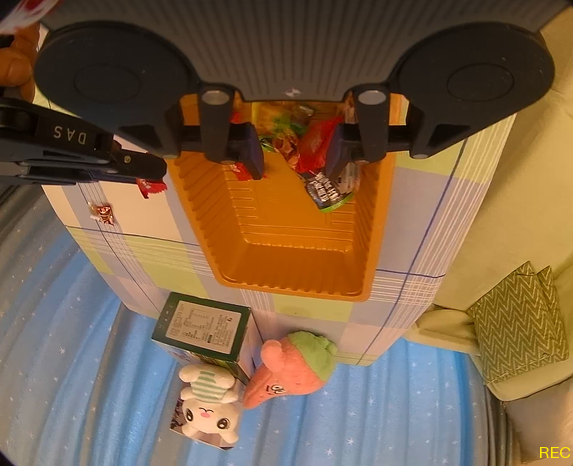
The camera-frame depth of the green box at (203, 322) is 20.4 inches.
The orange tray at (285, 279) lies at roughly 14.2 inches from the camera.
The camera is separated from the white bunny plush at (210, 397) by 17.6 inches.
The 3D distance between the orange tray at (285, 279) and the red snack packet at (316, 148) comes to 7.4 inches.
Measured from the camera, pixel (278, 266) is 14.6 inches away.
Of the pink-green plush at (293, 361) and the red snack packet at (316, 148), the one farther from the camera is the pink-green plush.
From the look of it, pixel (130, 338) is 29.0 inches from the camera.
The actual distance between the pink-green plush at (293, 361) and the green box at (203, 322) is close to 8.0 inches.
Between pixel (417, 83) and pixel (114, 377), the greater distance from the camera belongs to pixel (114, 377).
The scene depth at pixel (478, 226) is 26.7 inches.
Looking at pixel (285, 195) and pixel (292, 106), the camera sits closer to pixel (292, 106).
